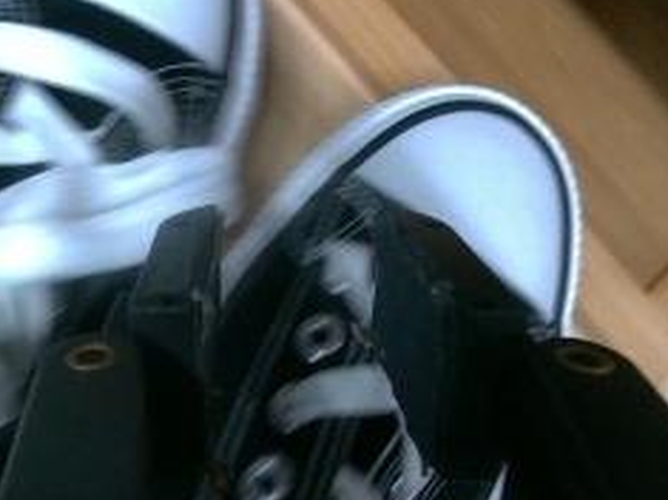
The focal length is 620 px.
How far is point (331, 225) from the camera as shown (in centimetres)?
12.7

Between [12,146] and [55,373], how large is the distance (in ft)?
0.304

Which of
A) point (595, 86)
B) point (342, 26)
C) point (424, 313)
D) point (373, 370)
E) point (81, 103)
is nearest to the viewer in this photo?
point (424, 313)

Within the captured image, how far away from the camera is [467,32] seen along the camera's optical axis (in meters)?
0.218

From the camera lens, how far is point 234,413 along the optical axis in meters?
0.121

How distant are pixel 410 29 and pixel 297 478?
0.150 m

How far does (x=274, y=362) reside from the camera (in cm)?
12.7

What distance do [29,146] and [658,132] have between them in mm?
205

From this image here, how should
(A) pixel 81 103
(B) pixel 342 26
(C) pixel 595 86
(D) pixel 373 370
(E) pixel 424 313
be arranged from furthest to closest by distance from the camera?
(C) pixel 595 86, (B) pixel 342 26, (A) pixel 81 103, (D) pixel 373 370, (E) pixel 424 313

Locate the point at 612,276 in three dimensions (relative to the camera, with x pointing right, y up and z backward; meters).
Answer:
(0.086, -0.008, -0.209)

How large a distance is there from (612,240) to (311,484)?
0.468 ft

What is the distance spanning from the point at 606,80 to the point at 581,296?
0.079m

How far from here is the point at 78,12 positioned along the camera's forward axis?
0.154 meters

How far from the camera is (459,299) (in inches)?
3.12

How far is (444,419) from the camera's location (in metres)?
0.081

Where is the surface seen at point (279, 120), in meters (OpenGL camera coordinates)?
(-0.018, 0.042, -0.198)

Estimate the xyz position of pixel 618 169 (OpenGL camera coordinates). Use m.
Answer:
(0.094, 0.027, -0.223)

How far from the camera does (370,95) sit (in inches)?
8.17

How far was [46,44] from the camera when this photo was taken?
0.479ft

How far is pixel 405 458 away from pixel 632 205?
0.142 metres

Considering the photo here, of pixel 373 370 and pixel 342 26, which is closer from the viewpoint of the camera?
pixel 373 370

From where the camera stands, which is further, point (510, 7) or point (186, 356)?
point (510, 7)

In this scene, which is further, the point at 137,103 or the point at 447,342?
the point at 137,103
